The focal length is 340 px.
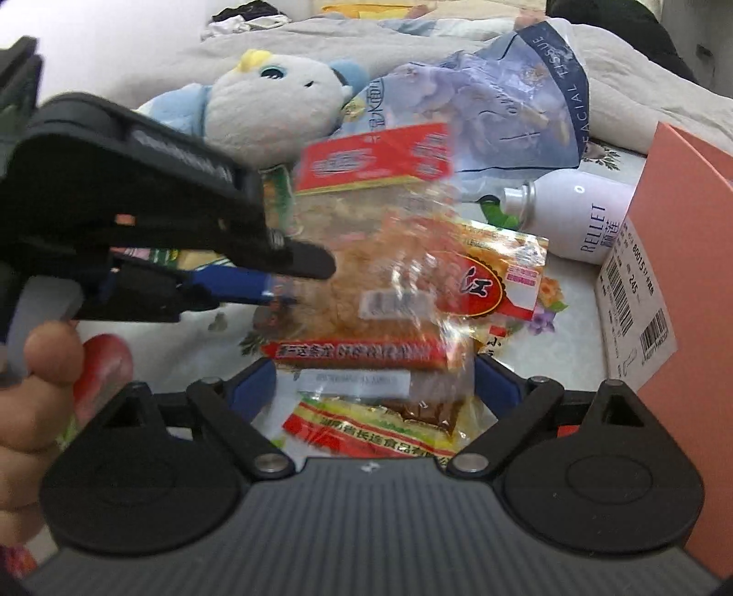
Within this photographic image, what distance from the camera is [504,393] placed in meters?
0.101

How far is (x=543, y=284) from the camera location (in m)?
0.190

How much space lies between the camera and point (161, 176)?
7.3 cm

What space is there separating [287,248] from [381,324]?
2.14 inches

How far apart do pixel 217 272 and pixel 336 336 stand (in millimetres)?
66

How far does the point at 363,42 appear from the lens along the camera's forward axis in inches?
16.12

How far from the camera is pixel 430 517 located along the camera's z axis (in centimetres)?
4.3

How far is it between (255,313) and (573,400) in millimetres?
160

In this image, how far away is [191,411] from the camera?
7.5cm

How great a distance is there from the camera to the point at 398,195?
181 millimetres

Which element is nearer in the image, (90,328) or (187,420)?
(187,420)

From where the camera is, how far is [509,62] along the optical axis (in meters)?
0.220

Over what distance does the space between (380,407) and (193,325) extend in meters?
0.118

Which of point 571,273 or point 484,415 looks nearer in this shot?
point 484,415

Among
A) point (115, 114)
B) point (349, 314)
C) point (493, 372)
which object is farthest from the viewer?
point (349, 314)

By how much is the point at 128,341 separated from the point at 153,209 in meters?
0.135

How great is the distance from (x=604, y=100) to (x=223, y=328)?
459mm

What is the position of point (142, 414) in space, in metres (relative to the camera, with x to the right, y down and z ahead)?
(-0.057, 0.033, 0.066)

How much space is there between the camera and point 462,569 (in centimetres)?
3.2

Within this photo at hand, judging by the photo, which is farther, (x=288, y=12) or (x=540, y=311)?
(x=288, y=12)

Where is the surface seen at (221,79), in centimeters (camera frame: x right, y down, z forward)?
(-13.2, -17.9, 23.8)

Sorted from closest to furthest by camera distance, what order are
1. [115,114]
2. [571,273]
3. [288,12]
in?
1. [115,114]
2. [571,273]
3. [288,12]

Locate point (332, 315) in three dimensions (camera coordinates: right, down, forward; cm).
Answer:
(-1.9, 1.5, 16.2)
